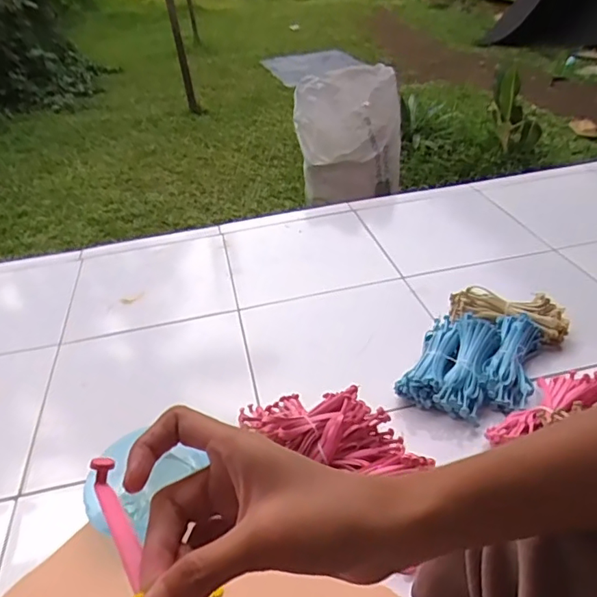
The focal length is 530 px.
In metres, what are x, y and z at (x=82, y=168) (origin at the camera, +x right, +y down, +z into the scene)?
(-1.041, -0.625, 2.550)

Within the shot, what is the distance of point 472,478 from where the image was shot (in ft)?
0.792

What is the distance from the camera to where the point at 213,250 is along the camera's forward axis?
1449mm

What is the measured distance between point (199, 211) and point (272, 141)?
31.03 inches

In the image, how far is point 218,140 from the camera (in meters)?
2.748

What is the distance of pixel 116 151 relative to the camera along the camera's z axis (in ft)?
8.871

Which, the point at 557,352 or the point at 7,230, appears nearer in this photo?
the point at 557,352

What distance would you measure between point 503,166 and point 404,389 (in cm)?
146.6

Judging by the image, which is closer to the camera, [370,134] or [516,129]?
[370,134]

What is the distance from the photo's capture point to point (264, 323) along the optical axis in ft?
3.903

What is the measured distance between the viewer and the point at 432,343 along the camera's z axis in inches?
37.23

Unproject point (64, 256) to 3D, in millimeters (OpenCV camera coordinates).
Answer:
(-642, -115, 1449)

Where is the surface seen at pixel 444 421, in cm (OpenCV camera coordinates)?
(24.2, 20.3, 87.5)

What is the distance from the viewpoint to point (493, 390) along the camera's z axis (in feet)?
2.804

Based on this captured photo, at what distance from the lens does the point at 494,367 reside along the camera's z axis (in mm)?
881

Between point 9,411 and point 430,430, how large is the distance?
796 millimetres

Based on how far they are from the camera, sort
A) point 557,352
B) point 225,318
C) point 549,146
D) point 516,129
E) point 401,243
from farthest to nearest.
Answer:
1. point 549,146
2. point 516,129
3. point 401,243
4. point 225,318
5. point 557,352

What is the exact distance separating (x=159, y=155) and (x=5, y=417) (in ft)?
6.016

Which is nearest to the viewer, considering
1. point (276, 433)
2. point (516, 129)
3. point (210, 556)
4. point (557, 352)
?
point (210, 556)

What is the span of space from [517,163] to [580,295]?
1.027 m

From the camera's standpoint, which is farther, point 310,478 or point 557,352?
point 557,352

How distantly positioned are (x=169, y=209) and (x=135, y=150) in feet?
2.448

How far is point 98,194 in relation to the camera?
7.521ft
